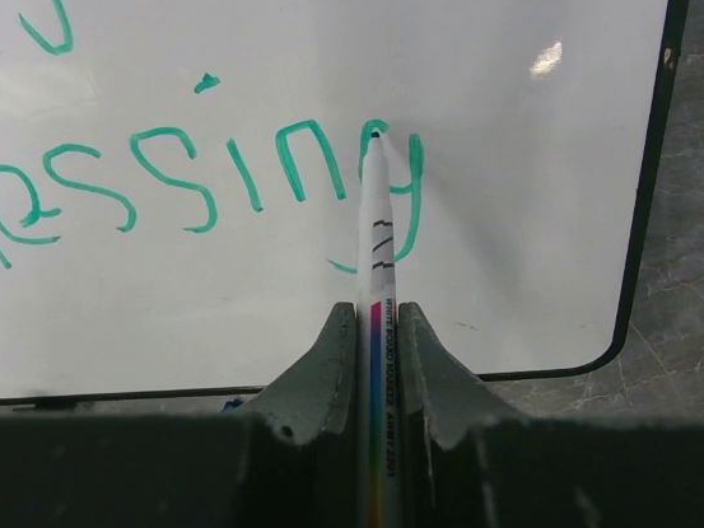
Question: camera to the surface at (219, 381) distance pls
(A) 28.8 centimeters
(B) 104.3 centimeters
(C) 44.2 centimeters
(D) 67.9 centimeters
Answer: (A) 28.8 centimeters

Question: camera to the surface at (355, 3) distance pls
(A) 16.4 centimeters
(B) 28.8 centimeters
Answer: (A) 16.4 centimeters

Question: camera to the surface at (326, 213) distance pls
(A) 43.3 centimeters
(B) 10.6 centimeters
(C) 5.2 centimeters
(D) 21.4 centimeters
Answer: (D) 21.4 centimeters

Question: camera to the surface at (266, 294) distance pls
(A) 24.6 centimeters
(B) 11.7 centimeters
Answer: (A) 24.6 centimeters

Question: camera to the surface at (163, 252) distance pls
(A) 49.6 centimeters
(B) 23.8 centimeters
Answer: (B) 23.8 centimeters

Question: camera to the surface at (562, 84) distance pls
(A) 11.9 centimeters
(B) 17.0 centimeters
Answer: (B) 17.0 centimeters

